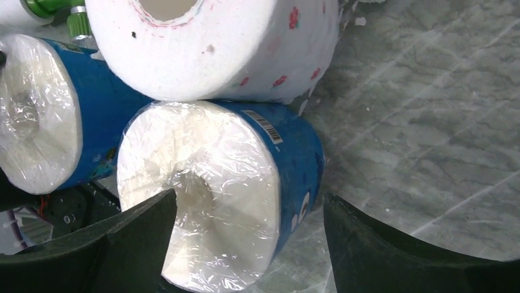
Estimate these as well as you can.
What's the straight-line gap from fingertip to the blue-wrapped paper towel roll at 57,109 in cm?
14.3
